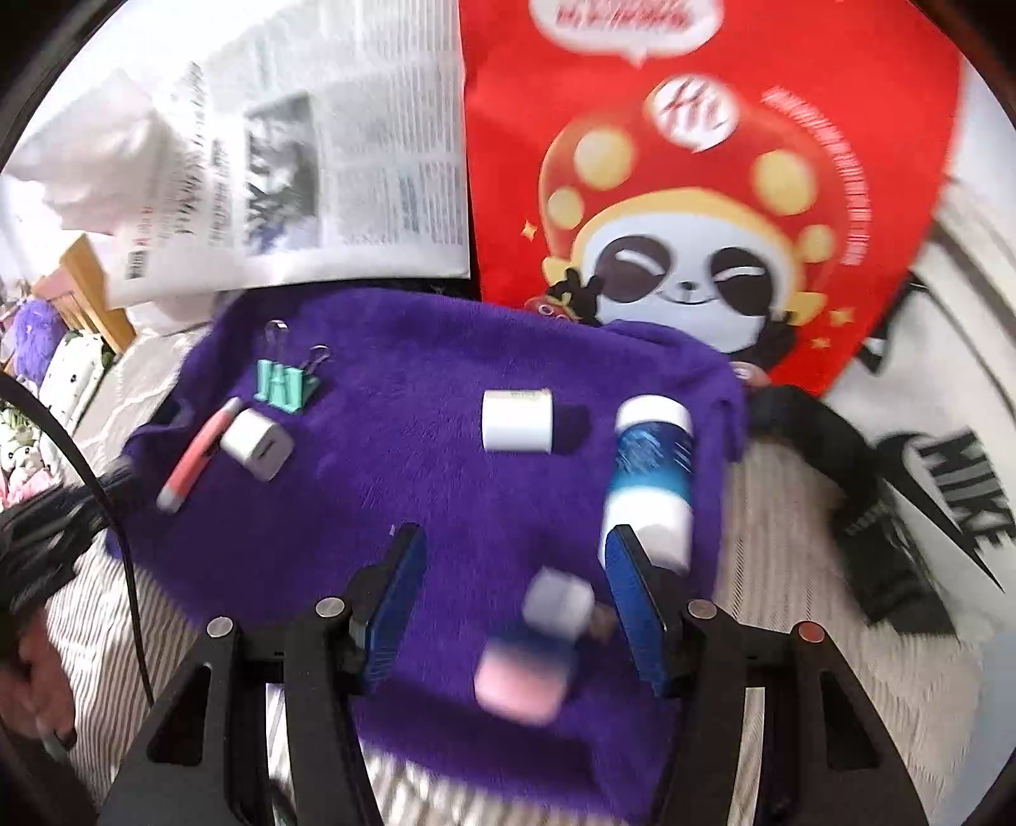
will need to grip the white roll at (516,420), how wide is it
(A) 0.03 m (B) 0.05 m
(A) 0.03 m

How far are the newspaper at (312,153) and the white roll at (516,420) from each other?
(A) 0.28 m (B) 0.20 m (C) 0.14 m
(B) 0.20 m

